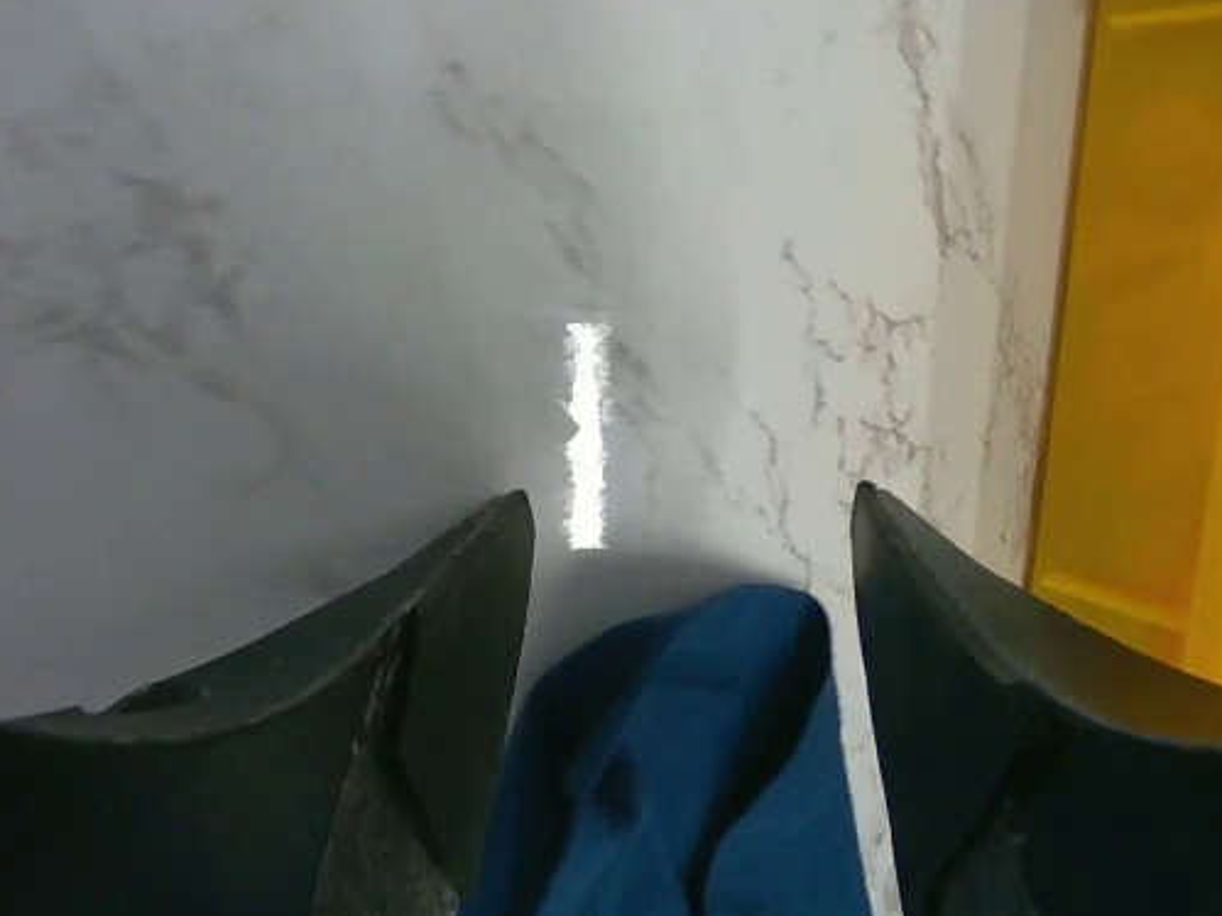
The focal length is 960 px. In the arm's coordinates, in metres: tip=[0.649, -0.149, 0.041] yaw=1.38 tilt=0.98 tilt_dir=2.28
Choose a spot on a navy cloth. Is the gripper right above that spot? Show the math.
Navy cloth: pixel (672, 824)
Spot straight below the gripper: (606, 481)
Offset right in the image ≈ 0.012 m
Offset up in the image ≈ -0.070 m
Image right, in the arm's axes = (cos(yaw), sin(yaw)) = (cos(1.38), sin(1.38)) = (0.190, 0.982)
Image up, in the arm's axes = (-sin(yaw), cos(yaw)) = (-0.982, 0.190)
Move = offset right · image right + offset up · image up = 0.012 · (0.190, 0.982) + (-0.070) · (-0.982, 0.190) = (0.071, -0.002) m
Goal = tip + move = (0.649, -0.149) + (0.071, -0.002) = (0.720, -0.151) m
Length of the move = √(0.071² + (-0.002)²) = 0.071 m
Lined up (within 0.02 m)? 0.071 ≥ 0.02, so no
